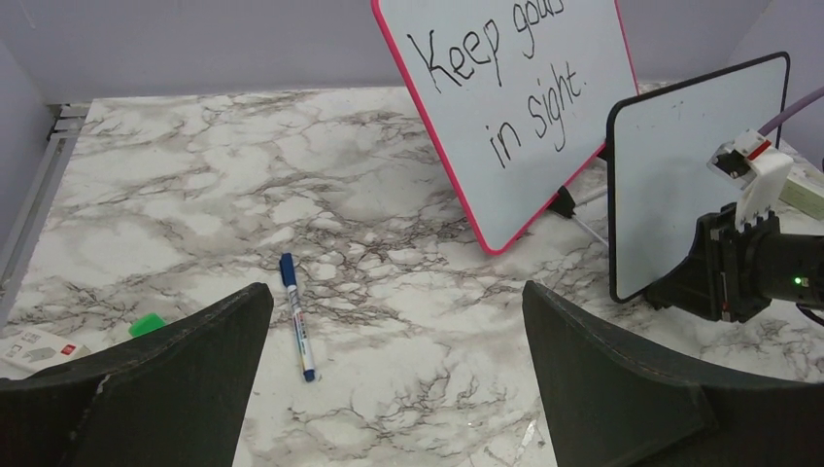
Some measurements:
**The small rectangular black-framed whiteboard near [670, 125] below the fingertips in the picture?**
no

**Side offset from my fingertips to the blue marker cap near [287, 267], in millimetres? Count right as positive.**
-127

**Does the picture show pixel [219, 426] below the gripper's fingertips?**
yes

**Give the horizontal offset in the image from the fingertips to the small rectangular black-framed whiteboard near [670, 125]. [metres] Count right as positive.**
0.26

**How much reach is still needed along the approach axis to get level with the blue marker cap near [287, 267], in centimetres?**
18

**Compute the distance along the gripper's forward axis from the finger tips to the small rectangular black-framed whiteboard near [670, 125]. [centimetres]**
26

